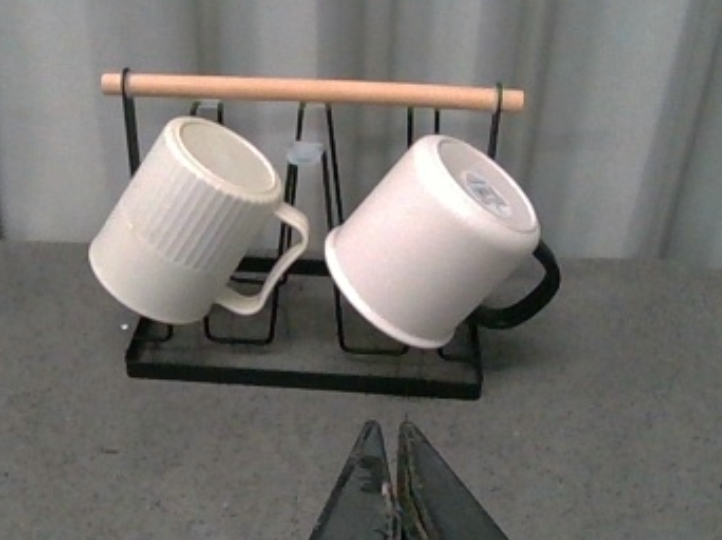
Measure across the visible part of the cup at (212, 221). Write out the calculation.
Real span ~ 11.7 cm
Edges: (148, 318), (259, 151)
Apparent span = sqrt((259 - 148)**2 + (318 - 151)**2) = 201 px
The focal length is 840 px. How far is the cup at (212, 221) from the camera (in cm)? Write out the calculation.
Distance from the camera = focal length * real span / apparent span = 840 * 11.7 / 201 = 48.9 cm
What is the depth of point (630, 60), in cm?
59.7
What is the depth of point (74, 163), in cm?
65.3
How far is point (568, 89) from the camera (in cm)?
63.5
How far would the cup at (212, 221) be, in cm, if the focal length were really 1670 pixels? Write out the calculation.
Distance from the camera = focal length * real span / apparent span = 1670 * 11.7 / 201 = 97.2 cm
